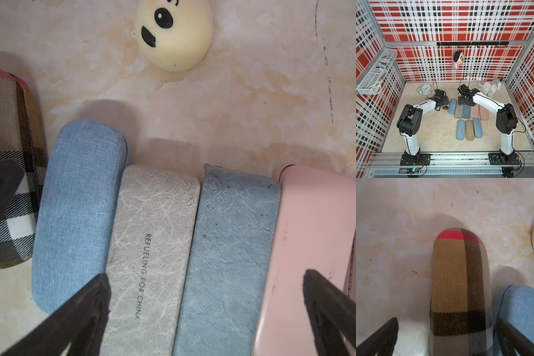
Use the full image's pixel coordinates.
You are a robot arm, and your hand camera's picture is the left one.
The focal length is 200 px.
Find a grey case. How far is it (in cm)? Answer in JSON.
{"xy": [155, 235], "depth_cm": 16.8}
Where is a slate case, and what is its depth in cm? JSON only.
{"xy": [228, 246], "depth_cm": 16.9}
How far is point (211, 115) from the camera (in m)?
0.204
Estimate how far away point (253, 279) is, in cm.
17.0
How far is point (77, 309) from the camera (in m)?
0.074
